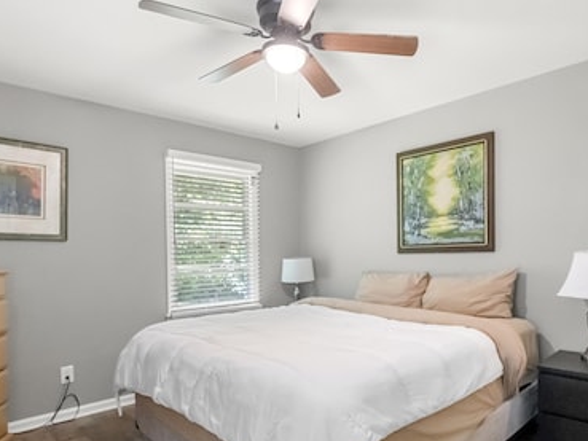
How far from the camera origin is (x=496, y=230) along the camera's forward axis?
3.00m

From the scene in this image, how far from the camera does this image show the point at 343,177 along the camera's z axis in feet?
14.3

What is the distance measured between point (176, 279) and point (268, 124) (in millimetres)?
1692

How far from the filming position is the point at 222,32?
2.47 metres

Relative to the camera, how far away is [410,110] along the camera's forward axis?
11.9 feet

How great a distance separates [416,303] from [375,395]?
1914mm

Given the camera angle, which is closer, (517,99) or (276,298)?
(517,99)

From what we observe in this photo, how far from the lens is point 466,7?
2.11 meters

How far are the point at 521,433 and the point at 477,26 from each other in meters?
2.55

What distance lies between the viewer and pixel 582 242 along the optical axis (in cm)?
250

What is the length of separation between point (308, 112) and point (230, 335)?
7.09 ft

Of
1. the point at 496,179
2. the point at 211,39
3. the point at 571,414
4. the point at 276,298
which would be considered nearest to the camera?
the point at 571,414

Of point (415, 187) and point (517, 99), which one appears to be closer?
point (517, 99)

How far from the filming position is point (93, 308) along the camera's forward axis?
350cm

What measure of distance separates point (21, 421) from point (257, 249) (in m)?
2.35

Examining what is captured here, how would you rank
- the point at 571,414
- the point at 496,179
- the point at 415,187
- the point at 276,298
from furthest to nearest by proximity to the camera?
the point at 276,298 → the point at 415,187 → the point at 496,179 → the point at 571,414

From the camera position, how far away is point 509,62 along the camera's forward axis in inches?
105

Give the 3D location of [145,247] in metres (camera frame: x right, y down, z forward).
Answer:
(-1.25, 0.26, 3.77)

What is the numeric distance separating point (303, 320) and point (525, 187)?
1.88 m

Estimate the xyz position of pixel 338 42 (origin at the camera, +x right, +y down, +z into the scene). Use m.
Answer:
(0.23, -0.83, 2.03)

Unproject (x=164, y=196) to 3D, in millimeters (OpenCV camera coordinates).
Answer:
(-1110, -186, 3885)

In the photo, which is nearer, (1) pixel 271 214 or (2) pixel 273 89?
(2) pixel 273 89

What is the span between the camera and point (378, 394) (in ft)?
4.86
